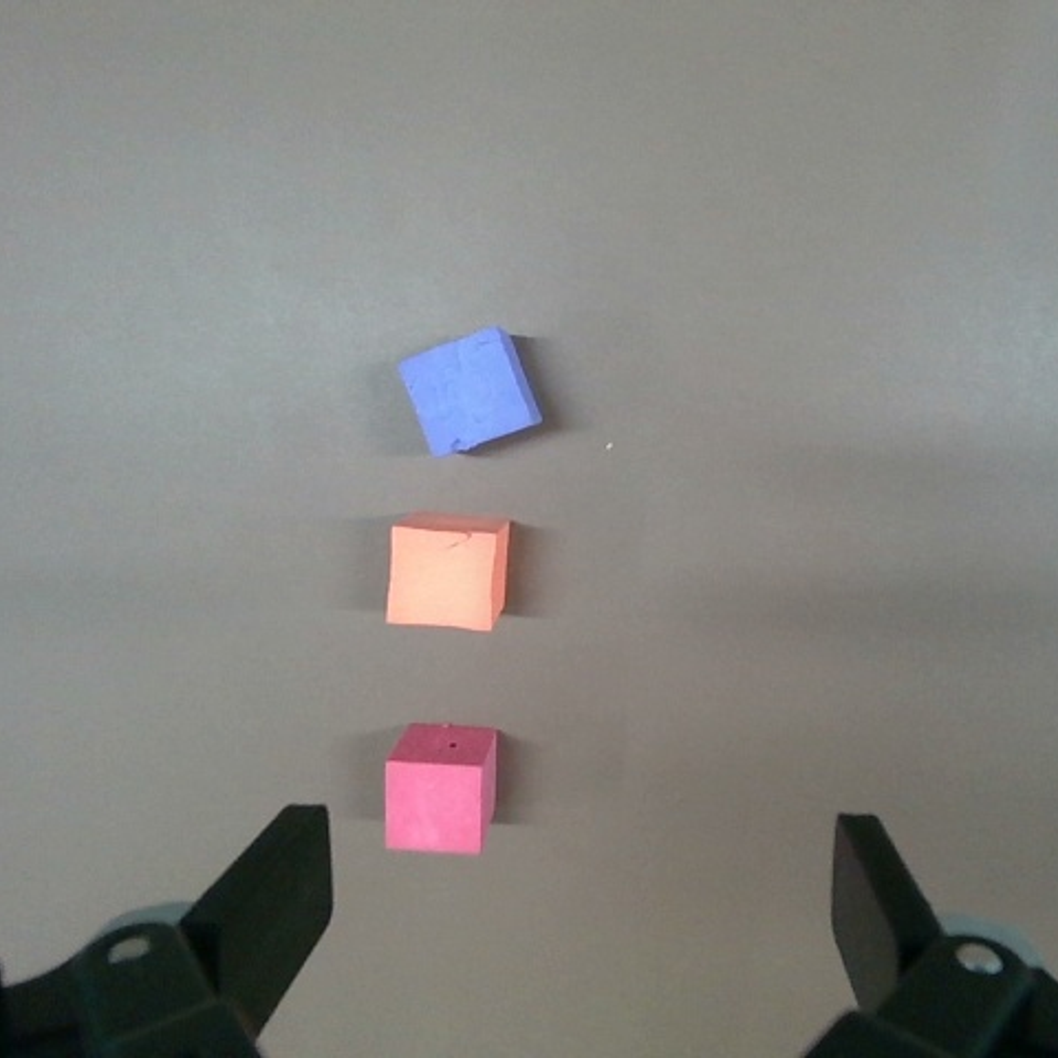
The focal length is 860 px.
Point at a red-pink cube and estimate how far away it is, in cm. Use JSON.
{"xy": [441, 765], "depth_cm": 52.3}
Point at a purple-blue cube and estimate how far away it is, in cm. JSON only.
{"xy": [470, 395], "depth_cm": 48.6}
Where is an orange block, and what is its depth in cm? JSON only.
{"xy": [446, 556], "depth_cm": 49.9}
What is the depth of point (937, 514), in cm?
56.0
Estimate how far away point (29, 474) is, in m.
0.544
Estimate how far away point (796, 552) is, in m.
0.563
